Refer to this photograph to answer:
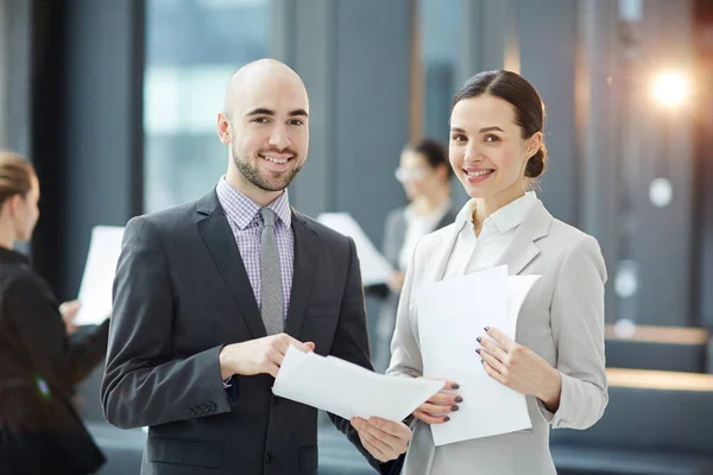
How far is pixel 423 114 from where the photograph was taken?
18.8ft

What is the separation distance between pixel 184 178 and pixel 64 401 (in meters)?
2.60

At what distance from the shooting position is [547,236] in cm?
165

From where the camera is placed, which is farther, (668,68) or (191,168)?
(668,68)

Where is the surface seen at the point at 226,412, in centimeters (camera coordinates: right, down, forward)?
(-24, 32, 167)

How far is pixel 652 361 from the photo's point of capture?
493cm

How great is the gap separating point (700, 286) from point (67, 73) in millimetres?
6053

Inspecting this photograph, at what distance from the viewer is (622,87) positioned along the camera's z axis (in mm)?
5223

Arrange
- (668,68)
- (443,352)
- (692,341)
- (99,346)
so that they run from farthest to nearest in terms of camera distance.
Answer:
(668,68)
(692,341)
(99,346)
(443,352)

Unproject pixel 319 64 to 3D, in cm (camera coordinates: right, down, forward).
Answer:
(-19, -88, 463)

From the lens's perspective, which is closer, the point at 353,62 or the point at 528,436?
the point at 528,436

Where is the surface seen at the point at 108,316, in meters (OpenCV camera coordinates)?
(-0.74, 0.24, 2.72)

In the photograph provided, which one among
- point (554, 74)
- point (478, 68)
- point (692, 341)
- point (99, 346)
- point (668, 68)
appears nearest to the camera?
point (99, 346)

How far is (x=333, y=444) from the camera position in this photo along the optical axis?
3.39 metres

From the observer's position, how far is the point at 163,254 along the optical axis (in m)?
1.66

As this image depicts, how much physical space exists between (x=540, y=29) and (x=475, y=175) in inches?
106

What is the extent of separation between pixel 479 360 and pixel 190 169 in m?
3.89

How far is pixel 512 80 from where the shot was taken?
166 cm

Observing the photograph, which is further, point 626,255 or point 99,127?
point 626,255

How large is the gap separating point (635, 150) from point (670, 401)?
4423mm

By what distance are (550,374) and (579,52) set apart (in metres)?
3.15

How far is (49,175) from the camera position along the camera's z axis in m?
4.18

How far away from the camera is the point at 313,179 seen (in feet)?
15.5
